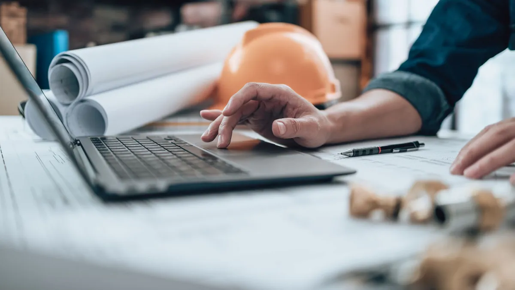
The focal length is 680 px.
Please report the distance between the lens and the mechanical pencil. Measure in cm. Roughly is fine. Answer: Roughly 97 centimeters.
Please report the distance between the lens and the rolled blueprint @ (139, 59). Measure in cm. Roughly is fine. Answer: Roughly 125 centimeters.
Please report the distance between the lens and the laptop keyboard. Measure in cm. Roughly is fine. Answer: Roughly 84 centimeters.
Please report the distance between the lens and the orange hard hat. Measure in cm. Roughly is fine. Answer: Roughly 127 centimeters.
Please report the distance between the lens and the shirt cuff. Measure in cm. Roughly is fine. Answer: Roughly 115 centimeters.
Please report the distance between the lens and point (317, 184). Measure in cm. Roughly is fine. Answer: Roughly 79 centimeters.
